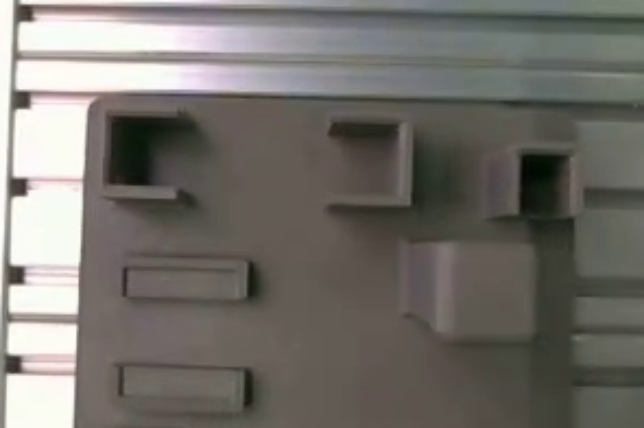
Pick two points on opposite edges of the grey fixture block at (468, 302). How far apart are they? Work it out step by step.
True size: about 2.8 cm
Opposite edges: (468, 241), (468, 341)
Size in the image = 341 - 241 = 100 px
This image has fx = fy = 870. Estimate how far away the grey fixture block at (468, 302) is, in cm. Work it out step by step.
Distance from the camera = focal length * true size / size in the image = 870 * 2.8 / 100 = 24.4 cm
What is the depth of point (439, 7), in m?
0.394
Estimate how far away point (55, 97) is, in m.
0.397
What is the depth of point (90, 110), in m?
0.384
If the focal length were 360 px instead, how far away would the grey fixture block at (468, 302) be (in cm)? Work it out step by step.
Distance from the camera = focal length * true size / size in the image = 360 * 2.8 / 100 = 10.1 cm
